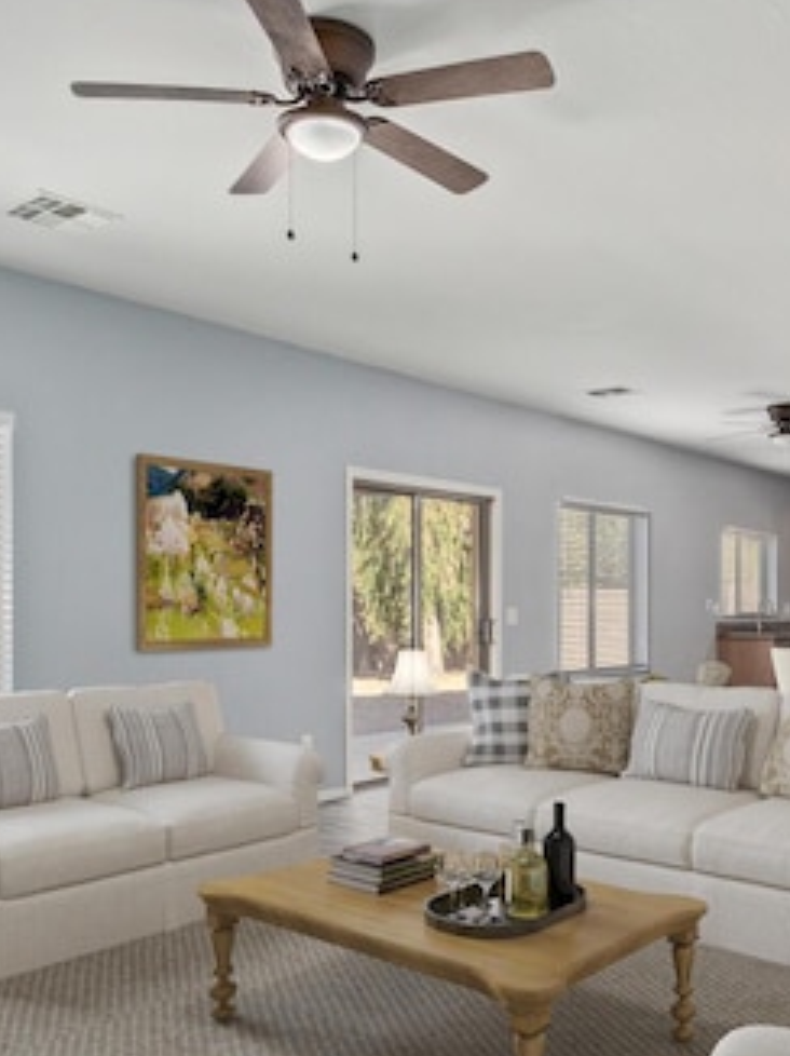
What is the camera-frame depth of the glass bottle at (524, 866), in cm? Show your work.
Edge pixels: (525, 825), (527, 920)
Physical span across the view ≈ 25.2 cm
Apparent span = √((527 − 525)² + (920 − 825)²) = 95 px
Focal length ≈ 1070 px
Depth = focal length × physical span / apparent span = 1070 × 25.2 / 95 = 283.8 cm
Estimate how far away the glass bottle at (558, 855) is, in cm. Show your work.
Edge pixels: (555, 801), (565, 907)
Physical span across the view ≈ 29.0 cm
Apparent span = √((565 − 555)² + (907 − 801)²) = 106 px
Depth = focal length × physical span / apparent span = 1070 × 29.0 / 106 = 292.7 cm
